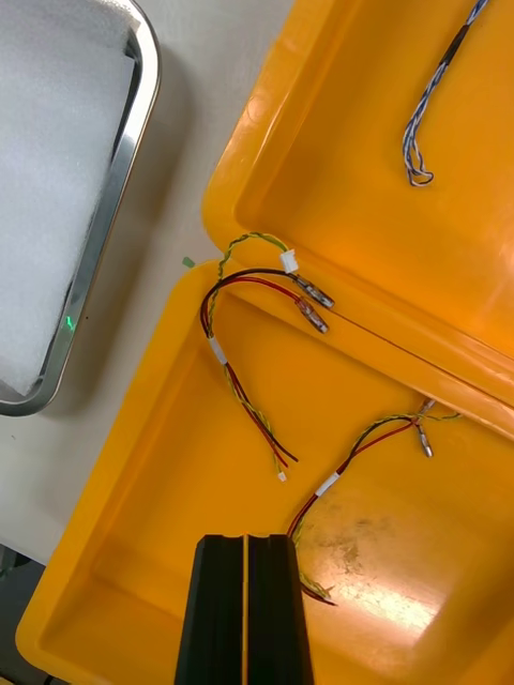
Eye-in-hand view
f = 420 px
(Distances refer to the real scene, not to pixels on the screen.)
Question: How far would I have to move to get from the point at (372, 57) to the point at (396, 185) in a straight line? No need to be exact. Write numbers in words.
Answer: seventy millimetres

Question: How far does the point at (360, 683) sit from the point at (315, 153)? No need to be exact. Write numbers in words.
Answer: three hundred ninety-eight millimetres

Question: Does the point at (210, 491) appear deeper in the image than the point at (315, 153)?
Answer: yes

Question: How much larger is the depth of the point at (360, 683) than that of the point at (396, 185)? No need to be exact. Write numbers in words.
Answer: eighty-nine millimetres

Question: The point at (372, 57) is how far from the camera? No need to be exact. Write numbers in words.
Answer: two hundred thirty-two millimetres

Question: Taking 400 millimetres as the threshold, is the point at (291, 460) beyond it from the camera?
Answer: no

